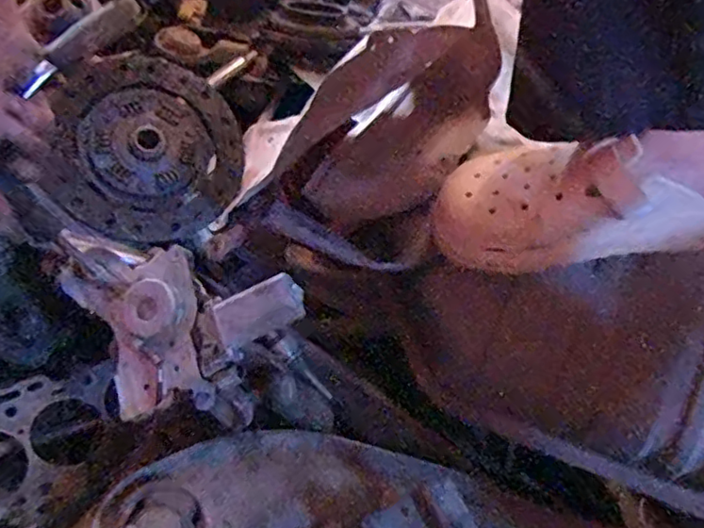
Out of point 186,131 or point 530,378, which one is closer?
point 530,378

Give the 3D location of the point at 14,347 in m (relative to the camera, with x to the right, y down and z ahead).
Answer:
(-0.339, 0.084, 0.604)

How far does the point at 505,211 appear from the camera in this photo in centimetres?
45.5

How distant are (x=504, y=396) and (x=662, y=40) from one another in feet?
0.969

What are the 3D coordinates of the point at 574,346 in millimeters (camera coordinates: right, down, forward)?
(183, 68, 496)

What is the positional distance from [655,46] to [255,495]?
1.448ft

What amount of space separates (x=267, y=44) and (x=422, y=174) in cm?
32.5

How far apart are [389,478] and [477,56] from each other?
38.1 centimetres

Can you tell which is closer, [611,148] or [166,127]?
[611,148]

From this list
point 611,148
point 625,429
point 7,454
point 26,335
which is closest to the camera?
point 611,148

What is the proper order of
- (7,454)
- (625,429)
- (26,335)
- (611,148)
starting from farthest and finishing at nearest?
(26,335)
(7,454)
(625,429)
(611,148)

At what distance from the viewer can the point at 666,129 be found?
0.417 m

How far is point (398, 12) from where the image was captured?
4.914 feet

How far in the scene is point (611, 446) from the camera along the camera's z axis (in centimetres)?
47.3

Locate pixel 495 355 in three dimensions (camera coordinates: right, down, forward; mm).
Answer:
(124, 79, 519)

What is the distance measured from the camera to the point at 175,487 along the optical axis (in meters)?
0.480

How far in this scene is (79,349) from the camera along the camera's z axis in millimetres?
631

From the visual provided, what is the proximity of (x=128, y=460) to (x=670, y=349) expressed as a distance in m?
0.491

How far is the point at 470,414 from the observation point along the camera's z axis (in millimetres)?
521

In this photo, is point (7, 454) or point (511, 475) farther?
point (7, 454)

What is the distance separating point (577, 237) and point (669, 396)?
0.141 metres

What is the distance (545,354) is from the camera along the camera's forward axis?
50.5 centimetres

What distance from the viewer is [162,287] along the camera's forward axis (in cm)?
48.4
